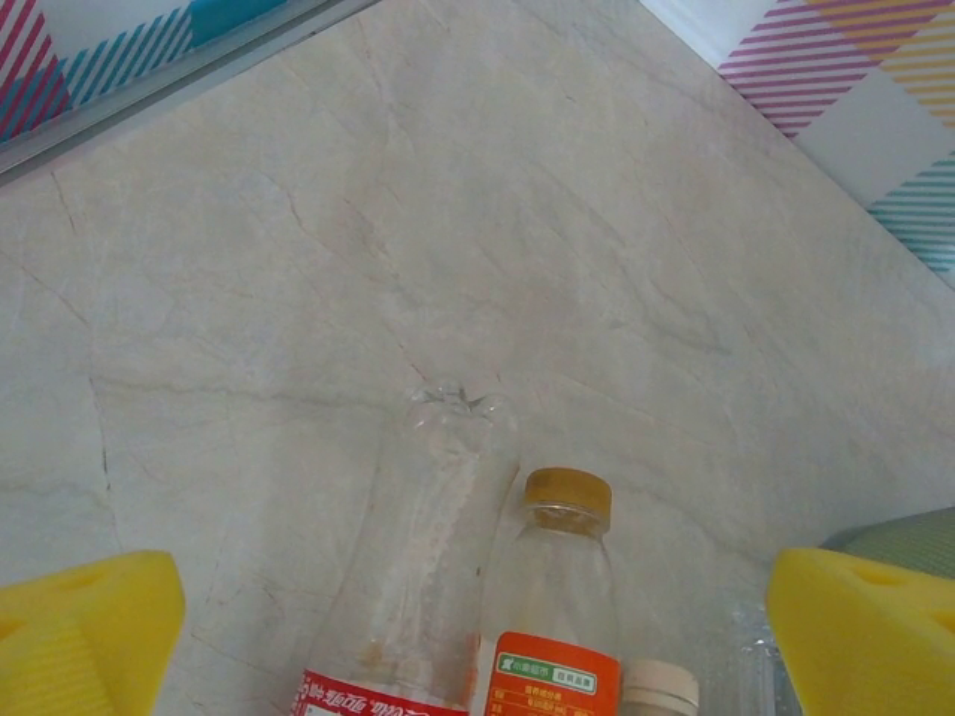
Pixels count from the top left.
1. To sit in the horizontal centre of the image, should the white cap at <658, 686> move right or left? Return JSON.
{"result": "left"}
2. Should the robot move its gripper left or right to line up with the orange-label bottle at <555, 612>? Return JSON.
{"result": "right"}
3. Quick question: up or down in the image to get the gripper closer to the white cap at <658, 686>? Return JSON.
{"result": "down"}
